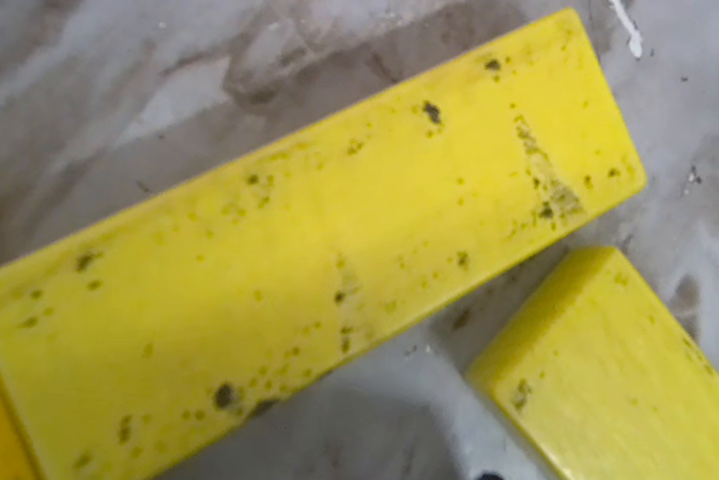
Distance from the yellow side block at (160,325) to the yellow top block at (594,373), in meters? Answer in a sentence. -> Between the yellow top block at (594,373) and the yellow side block at (160,325), the distance is 0.060 m.
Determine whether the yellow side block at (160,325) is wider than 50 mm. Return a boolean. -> False
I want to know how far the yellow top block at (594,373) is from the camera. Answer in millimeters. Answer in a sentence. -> The yellow top block at (594,373) appears at a camera distance of 94 mm.
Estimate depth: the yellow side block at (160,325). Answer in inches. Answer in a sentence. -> The z-distance from the camera to the yellow side block at (160,325) is 3.1 in.
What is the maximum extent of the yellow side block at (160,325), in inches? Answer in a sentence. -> Lengthwise, the yellow side block at (160,325) comes in at around 3.4 in.
